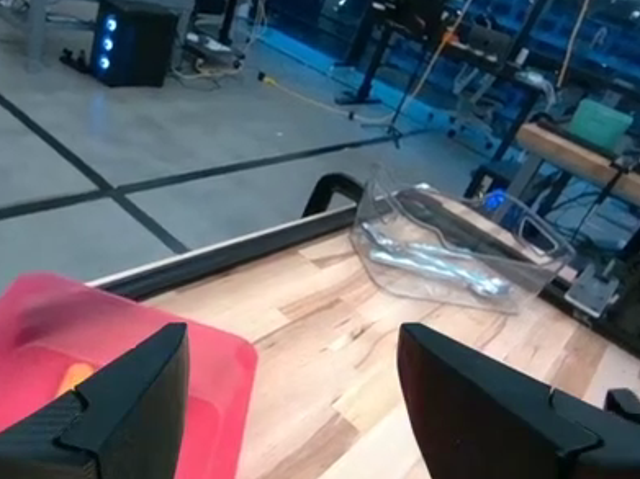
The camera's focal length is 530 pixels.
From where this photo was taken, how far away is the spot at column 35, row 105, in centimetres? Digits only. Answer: 262.3
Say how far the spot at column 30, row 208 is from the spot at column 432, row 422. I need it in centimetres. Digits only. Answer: 210.5
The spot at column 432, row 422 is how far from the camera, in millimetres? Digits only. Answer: 94
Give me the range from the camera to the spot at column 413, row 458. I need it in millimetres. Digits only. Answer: 456
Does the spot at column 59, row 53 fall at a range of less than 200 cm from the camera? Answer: No
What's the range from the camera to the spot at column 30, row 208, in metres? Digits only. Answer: 1.874
